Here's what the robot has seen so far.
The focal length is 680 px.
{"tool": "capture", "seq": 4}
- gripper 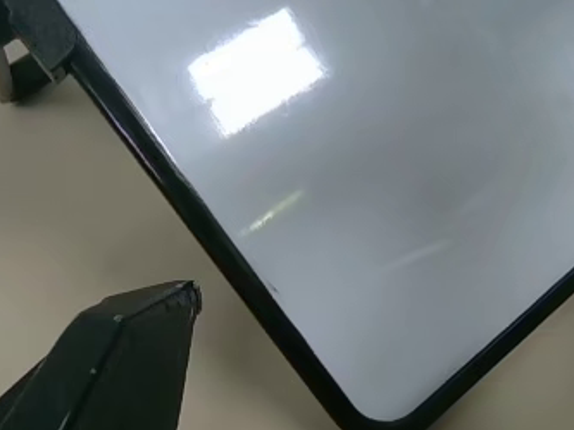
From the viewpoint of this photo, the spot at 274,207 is 13.5 cm away.
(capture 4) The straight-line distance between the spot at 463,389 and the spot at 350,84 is 6.7 cm.
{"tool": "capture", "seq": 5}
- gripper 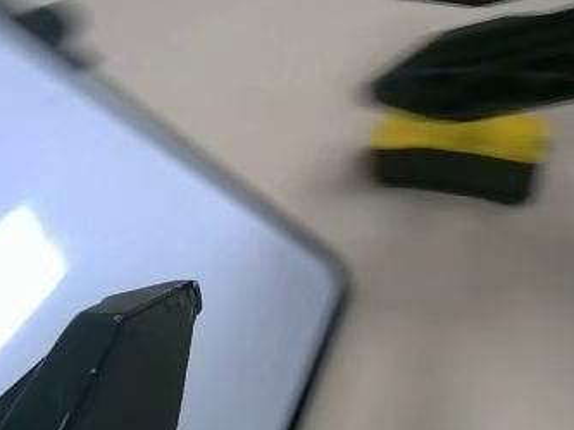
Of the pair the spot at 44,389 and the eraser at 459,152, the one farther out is the eraser at 459,152.
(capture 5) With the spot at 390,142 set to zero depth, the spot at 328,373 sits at -4.2 cm.
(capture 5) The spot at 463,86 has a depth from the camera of 21.1 cm.
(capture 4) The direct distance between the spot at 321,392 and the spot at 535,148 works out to 7.0 cm.
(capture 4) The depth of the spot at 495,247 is 14.2 cm.
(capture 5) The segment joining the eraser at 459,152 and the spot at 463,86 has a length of 5.3 cm.
